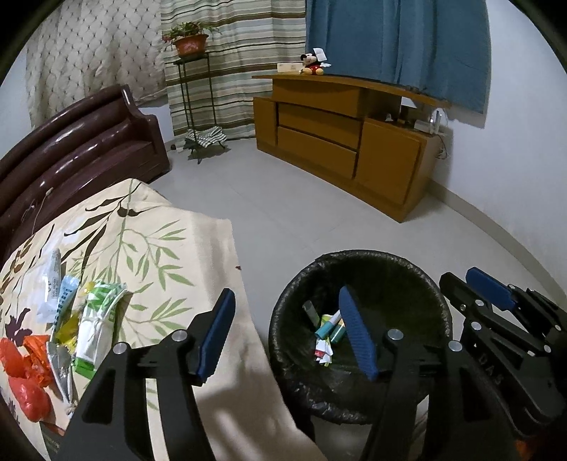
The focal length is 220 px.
[INFO] depth to the surface at 473,261 (m): 0.879
[INFO] the surface at 217,237 depth from viewpoint (m): 0.230
[INFO] camera range to the surface at 273,335 (m): 0.254
[INFO] depth at the surface at 276,145 (m): 1.569
